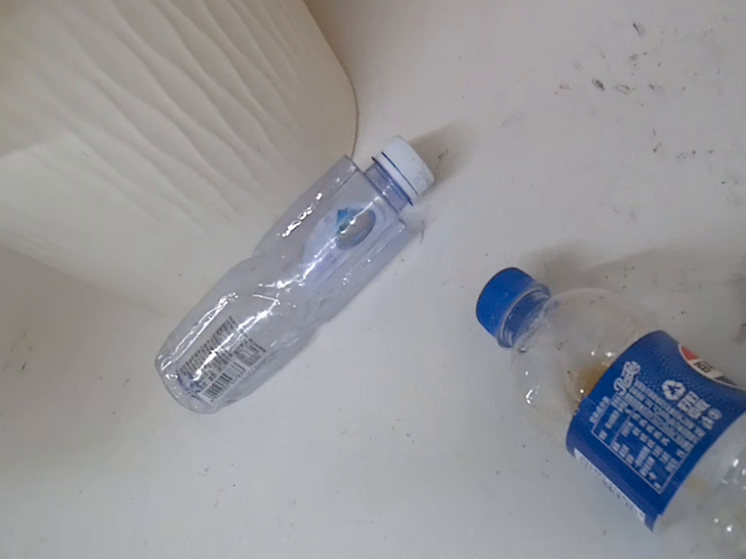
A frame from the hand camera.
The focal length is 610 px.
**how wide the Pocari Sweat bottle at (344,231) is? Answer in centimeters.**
5 cm, roughly.

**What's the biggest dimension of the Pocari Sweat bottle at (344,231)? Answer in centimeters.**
It's about 18 cm long.

